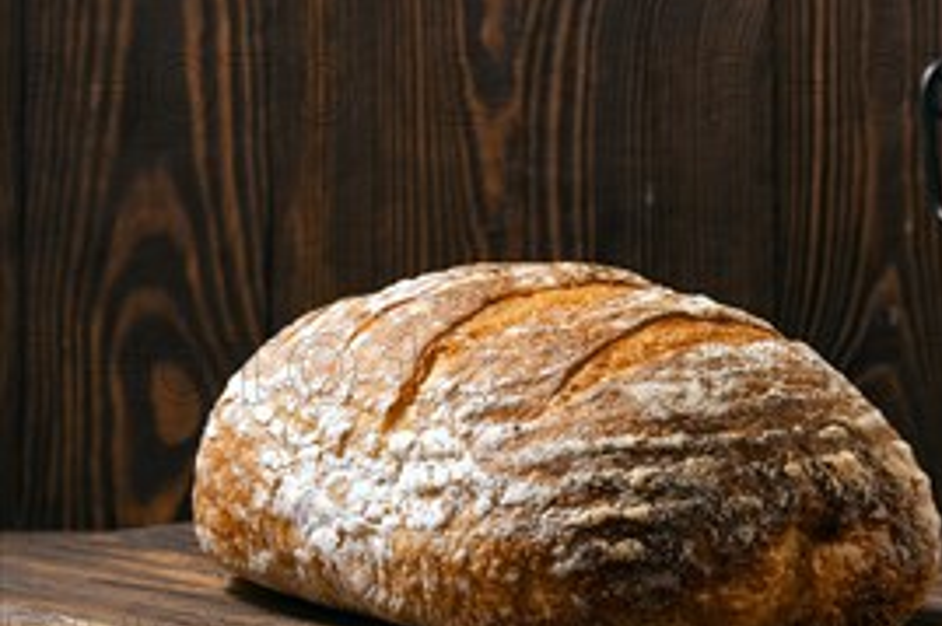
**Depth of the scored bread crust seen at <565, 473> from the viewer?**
Roughly 46.8 in

